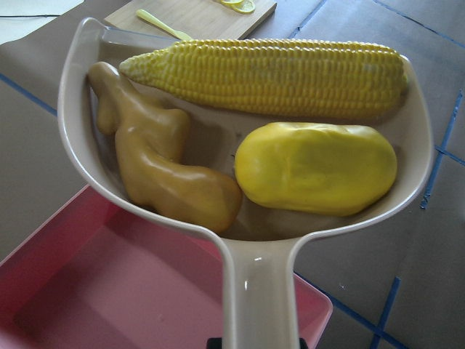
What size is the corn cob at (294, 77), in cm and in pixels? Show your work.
Physical size ≈ 17.9 cm
Opposite edges: (121, 72), (406, 81)
Size in pixels = √((406 − 121)² + (81 − 72)²) = 285 px
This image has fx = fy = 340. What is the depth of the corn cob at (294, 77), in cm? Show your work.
Distance from the camera = focal length × physical size ÷ size in pixels = 340 × 17.9 ÷ 285 = 21.4 cm
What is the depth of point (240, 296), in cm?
12.7
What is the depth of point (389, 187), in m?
0.20
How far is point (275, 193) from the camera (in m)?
0.18
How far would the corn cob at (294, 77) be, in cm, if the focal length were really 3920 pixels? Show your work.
Distance from the camera = focal length × physical size ÷ size in pixels = 3920 × 17.9 ÷ 285 = 246.2 cm
